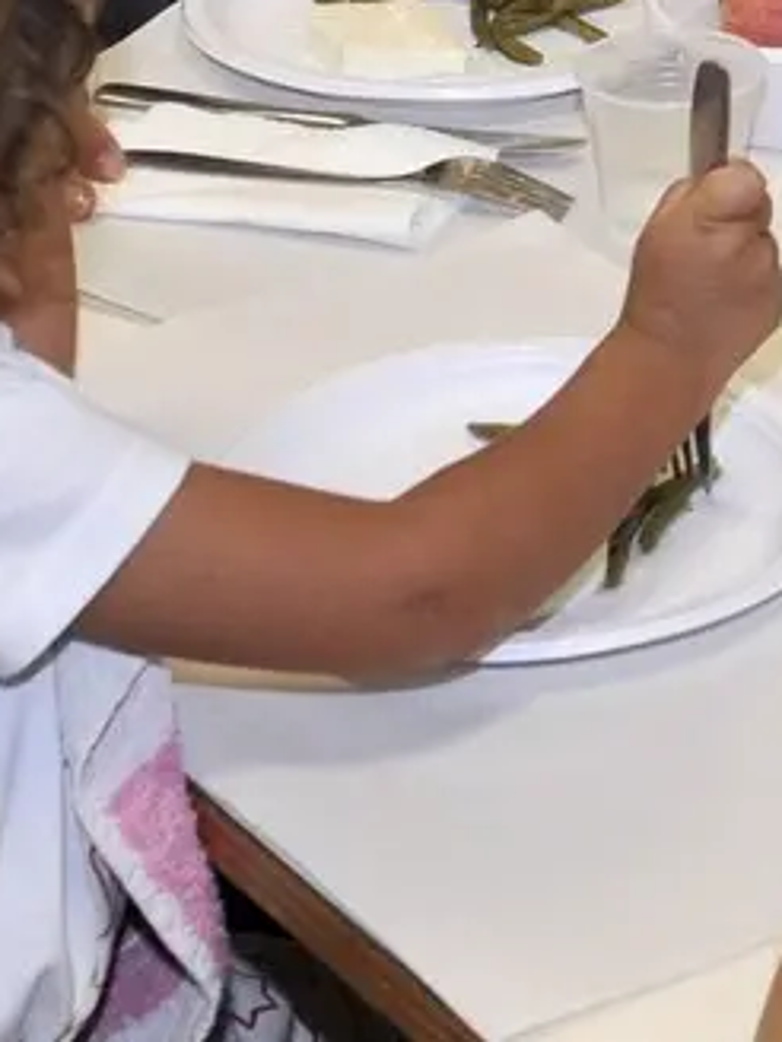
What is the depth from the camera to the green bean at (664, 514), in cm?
166.0
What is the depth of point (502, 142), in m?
1.900
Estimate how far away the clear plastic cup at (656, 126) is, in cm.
182.5
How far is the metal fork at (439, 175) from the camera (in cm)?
184.2
